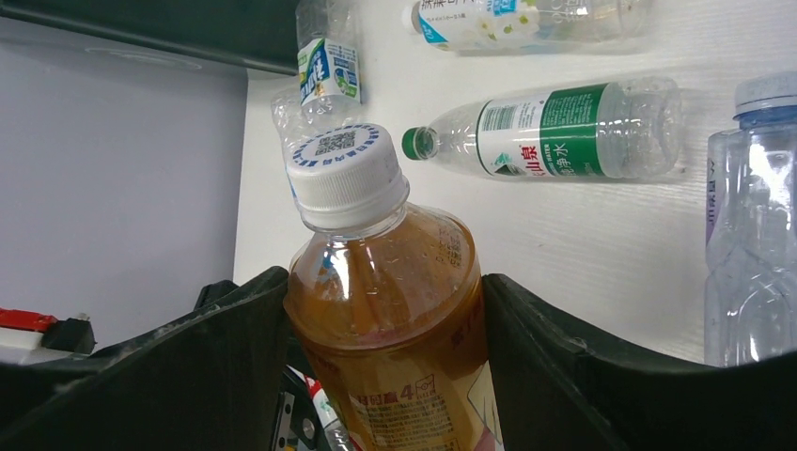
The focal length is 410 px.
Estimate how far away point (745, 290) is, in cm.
23.2
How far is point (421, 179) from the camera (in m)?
0.443
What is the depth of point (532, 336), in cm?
8.9
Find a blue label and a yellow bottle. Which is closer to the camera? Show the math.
Blue label: at (432, 37), depth: about 36.6 cm
Yellow bottle: at (385, 305), depth: about 10.4 cm
Comparison: 10.4 < 36.6
Answer: yellow bottle
